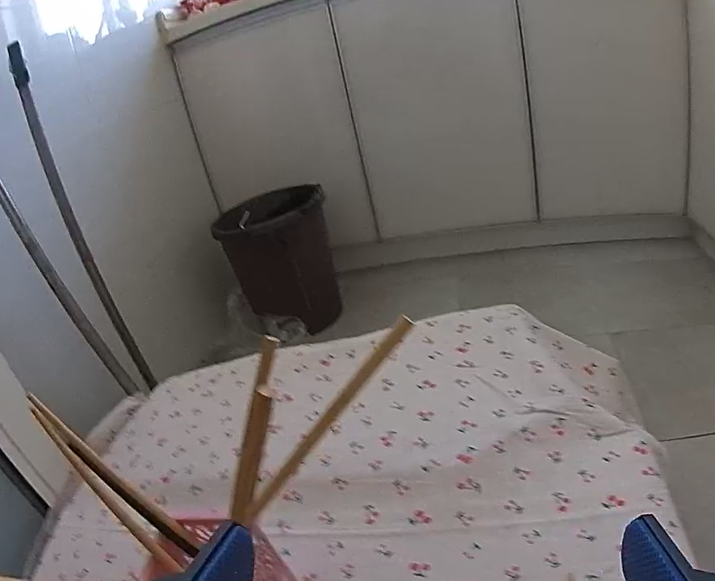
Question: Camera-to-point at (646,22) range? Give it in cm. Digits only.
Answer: 87.9

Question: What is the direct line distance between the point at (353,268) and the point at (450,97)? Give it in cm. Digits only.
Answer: 51.5

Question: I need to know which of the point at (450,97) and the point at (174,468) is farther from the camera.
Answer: point at (450,97)

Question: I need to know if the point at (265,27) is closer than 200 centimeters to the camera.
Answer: yes

